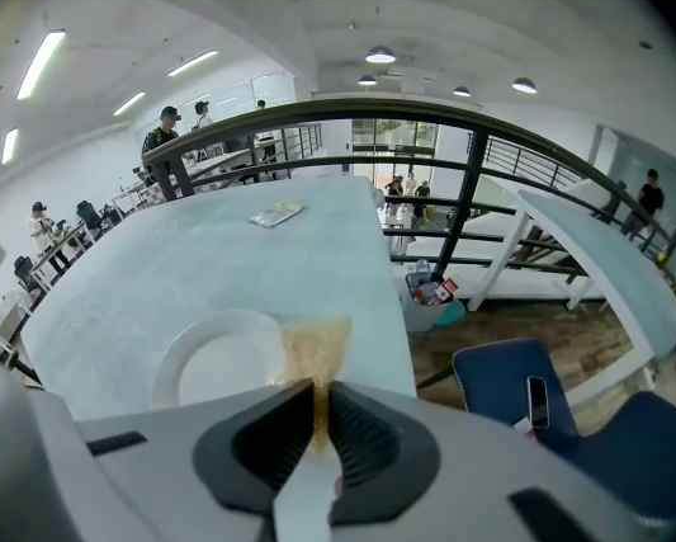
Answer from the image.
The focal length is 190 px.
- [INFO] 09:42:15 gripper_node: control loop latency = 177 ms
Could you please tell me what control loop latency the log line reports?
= The log line reports a control loop latency of 177 ms.
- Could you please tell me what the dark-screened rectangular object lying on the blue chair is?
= It looks like a mobile phone.
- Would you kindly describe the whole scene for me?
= The photo shows a bright indoor space with white walls, ceiling lights and dark railings, seen past a gripper over a pale table. A plate and a small flat packet are on the table, and blue chairs and a bin full of items are to the right. Several people are in the background, some of them near other tables.
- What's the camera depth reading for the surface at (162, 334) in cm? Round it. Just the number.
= 17
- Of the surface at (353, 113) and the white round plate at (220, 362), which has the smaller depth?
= white round plate at (220, 362)
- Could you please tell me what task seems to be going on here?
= The gripper seems to be handling a thin, tan, translucent item above the table, next to a plate.
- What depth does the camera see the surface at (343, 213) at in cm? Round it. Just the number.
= 38
